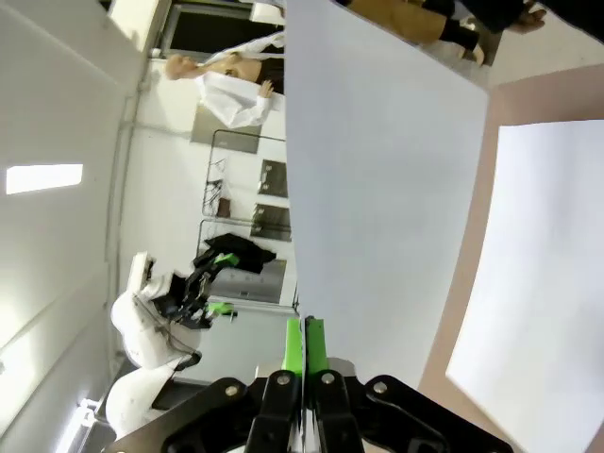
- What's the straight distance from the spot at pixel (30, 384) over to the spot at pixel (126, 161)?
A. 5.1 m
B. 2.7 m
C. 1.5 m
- B
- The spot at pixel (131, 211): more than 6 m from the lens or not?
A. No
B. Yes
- A
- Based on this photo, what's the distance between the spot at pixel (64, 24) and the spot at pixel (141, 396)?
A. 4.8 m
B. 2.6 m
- B
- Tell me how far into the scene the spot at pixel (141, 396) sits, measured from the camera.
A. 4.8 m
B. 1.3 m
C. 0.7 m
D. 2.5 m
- C
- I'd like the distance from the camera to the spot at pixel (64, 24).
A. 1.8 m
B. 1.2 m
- A
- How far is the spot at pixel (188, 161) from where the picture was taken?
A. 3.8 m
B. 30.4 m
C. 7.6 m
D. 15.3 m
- A
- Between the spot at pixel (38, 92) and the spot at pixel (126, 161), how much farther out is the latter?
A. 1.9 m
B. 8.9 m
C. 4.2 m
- A
